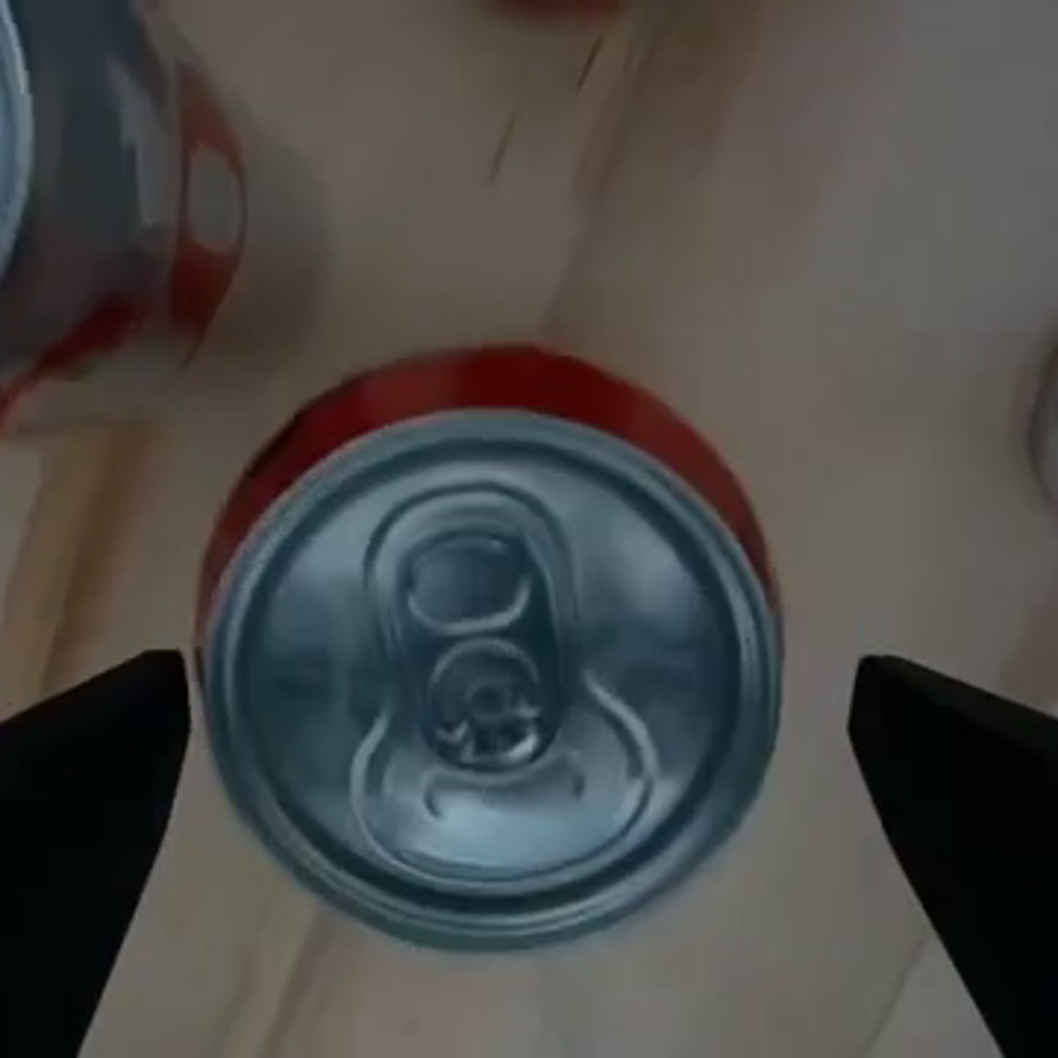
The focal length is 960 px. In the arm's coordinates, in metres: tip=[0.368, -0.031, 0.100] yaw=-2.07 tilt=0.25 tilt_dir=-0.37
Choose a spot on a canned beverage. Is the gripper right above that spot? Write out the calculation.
Canned beverage: pixel (489, 633)
Where the gripper would land: (529, 702)
Offset right in the picture ≈ -0.005 m
Offset up in the picture ≈ 0.011 m
Picture right, in the arm's axes = (cos(yaw), sin(yaw)) = (cos(-2.07), sin(-2.07)) = (-0.479, -0.878)
Picture up, in the arm's axes = (-sin(yaw), cos(yaw)) = (0.878, -0.479)
Move = offset right × picture right + offset up × picture up = -0.005 × (-0.479, -0.878) + 0.011 × (0.878, -0.479) = (0.012, -0.001) m
Target = tip + move = (0.368, -0.031) + (0.012, -0.001) = (0.380, -0.032) m
Length of the move = √(0.012² + (-0.001)²) = 0.012 m
Lined up (within 0.02 m)? 0.012 < 0.02, so yes
